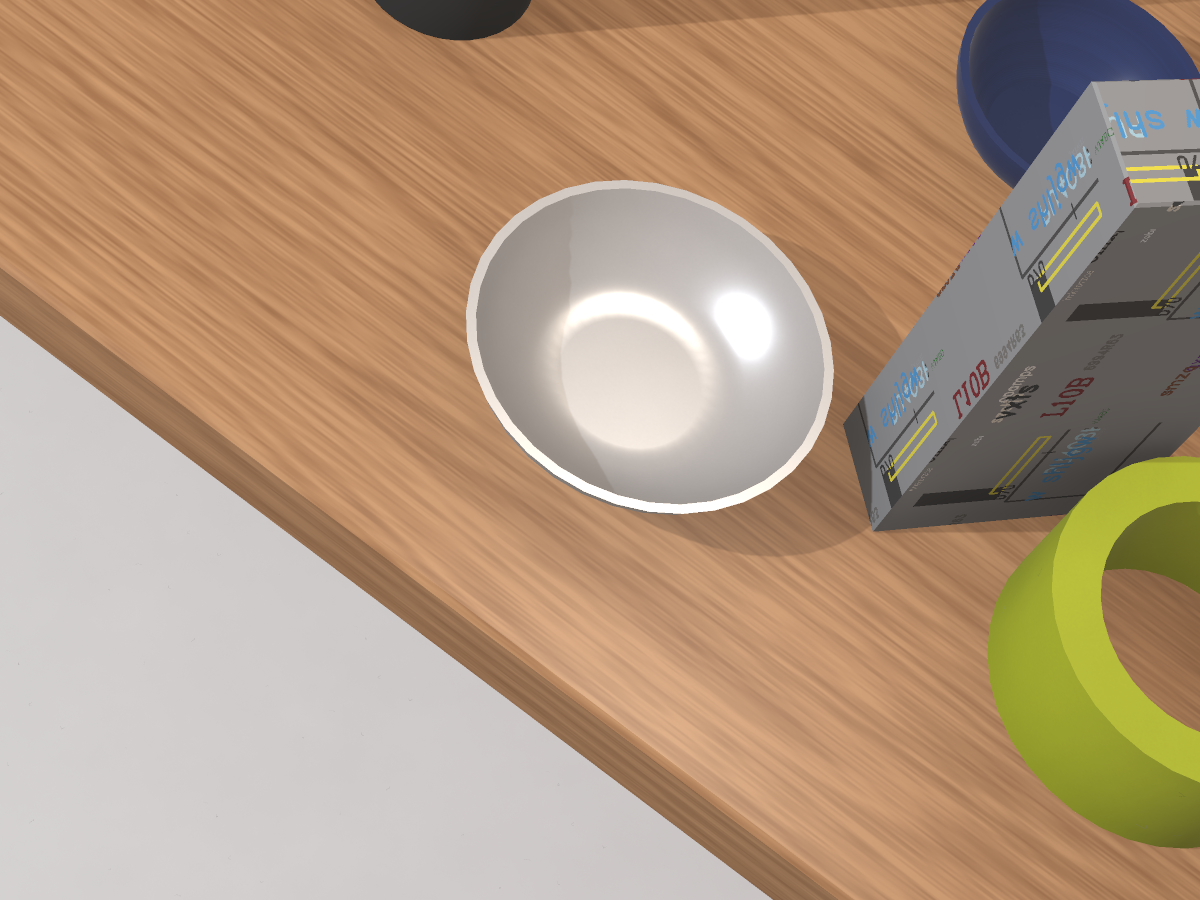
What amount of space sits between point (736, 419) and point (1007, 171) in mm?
130

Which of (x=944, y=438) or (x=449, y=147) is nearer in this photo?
(x=944, y=438)

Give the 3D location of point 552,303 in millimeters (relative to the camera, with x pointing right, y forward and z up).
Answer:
(-15, 782, 45)

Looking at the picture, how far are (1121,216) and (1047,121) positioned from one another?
0.248 meters

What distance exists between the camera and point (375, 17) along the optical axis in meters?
0.823

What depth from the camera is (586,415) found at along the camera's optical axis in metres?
0.770

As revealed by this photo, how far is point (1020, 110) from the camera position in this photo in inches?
34.23

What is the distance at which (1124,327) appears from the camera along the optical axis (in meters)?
0.685

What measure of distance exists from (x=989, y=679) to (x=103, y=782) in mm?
914

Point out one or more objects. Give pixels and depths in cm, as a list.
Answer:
- box (1052, 329): 67.6 cm

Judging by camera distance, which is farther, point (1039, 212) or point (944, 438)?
point (944, 438)

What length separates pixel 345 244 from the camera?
2.560ft

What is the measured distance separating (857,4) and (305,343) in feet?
0.798

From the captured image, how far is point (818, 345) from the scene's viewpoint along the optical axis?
0.773 metres

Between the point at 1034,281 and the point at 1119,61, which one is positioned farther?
the point at 1119,61

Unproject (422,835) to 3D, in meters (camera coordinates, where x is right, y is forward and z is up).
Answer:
(-0.111, 1.605, -0.242)

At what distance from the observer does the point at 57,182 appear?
2.508 feet

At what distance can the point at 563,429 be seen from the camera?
2.511 feet
